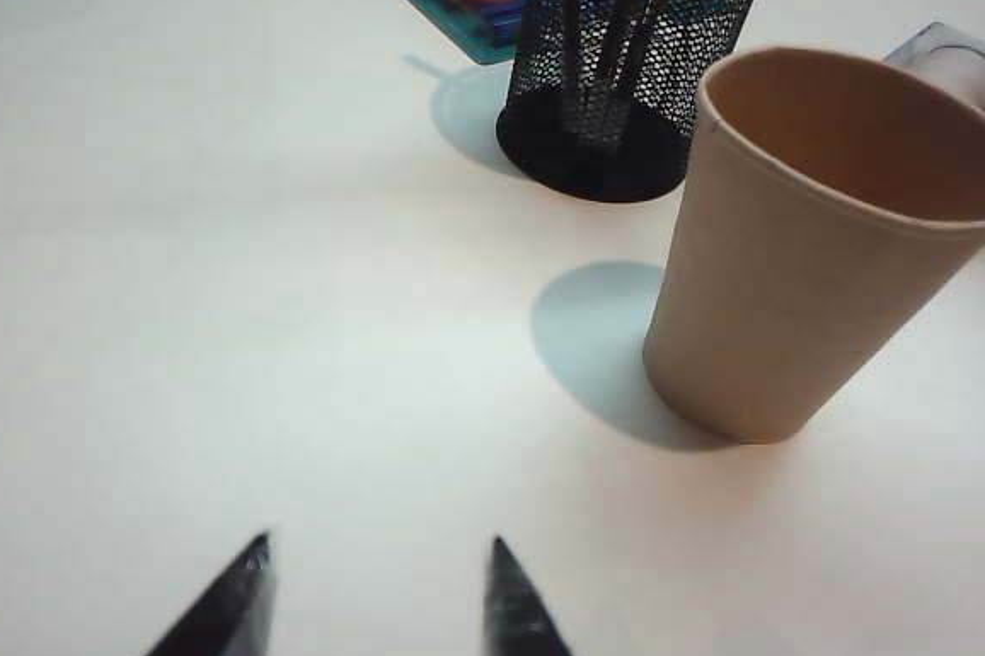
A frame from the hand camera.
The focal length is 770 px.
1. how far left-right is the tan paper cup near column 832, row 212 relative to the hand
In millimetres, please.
right: 87 millimetres
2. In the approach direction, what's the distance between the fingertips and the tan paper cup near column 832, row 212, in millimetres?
81 millimetres
